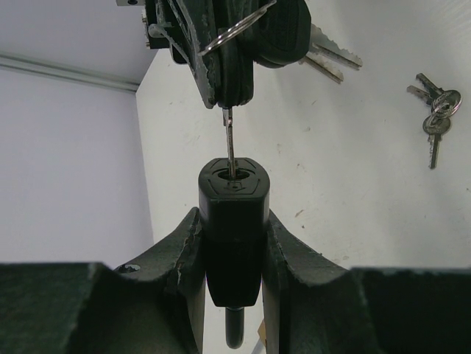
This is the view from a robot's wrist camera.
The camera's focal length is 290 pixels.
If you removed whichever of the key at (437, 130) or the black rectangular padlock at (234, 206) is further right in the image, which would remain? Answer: the black rectangular padlock
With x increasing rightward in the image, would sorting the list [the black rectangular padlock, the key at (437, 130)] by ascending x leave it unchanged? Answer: yes
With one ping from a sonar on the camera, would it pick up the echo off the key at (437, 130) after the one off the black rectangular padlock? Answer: yes
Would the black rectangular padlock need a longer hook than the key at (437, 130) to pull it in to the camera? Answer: no
